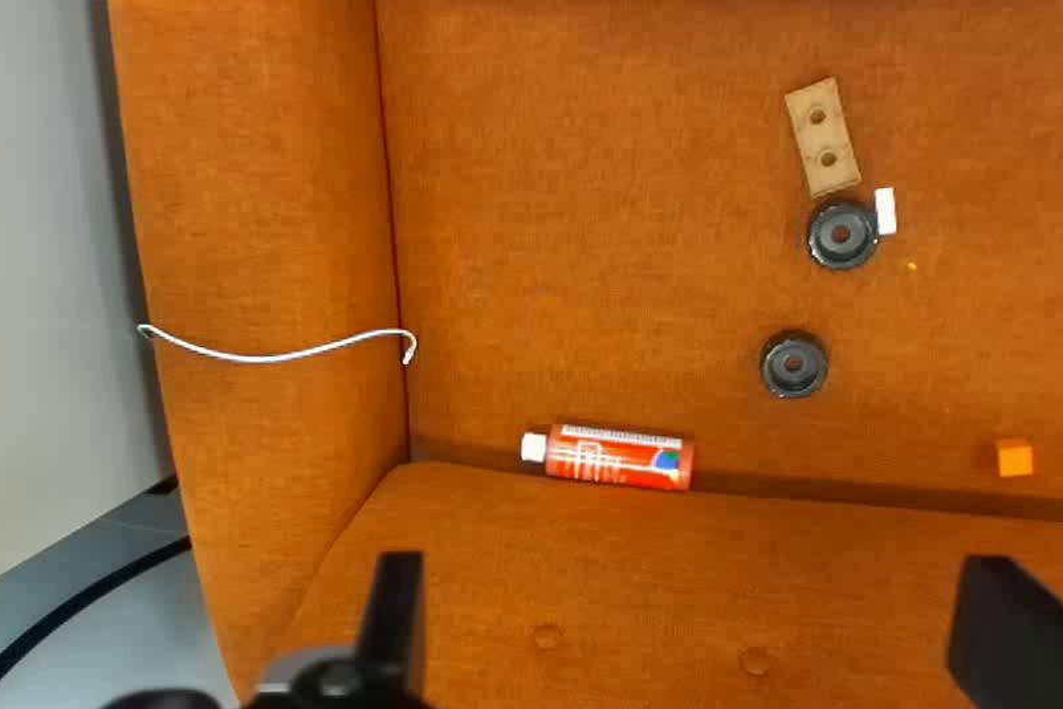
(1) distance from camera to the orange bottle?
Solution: I'd estimate 37.7 inches.
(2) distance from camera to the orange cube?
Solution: I'd estimate 34.9 inches.
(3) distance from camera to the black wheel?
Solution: I'd estimate 35.6 inches.
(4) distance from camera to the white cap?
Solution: I'd estimate 38.9 inches.
